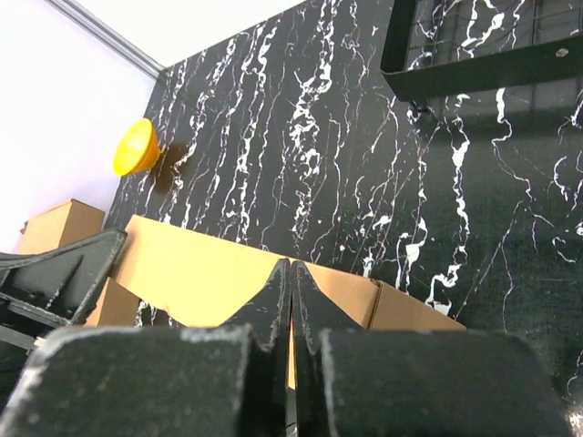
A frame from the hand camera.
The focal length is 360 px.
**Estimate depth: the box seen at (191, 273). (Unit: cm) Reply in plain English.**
Somewhere near 24.1 cm.

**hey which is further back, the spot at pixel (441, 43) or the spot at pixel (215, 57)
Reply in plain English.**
The spot at pixel (215, 57) is the farther one.

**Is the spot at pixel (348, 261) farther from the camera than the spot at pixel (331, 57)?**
no

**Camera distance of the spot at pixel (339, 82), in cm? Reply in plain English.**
The spot at pixel (339, 82) sits about 49.4 cm away.

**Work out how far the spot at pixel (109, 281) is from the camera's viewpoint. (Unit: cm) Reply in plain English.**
The camera is 56.2 cm from the spot at pixel (109, 281).

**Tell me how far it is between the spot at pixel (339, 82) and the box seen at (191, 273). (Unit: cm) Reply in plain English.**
Approximately 36.6 cm.

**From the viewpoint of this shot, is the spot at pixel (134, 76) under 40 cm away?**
no

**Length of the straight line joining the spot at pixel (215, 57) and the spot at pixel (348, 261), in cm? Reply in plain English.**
The distance is about 56.6 cm.

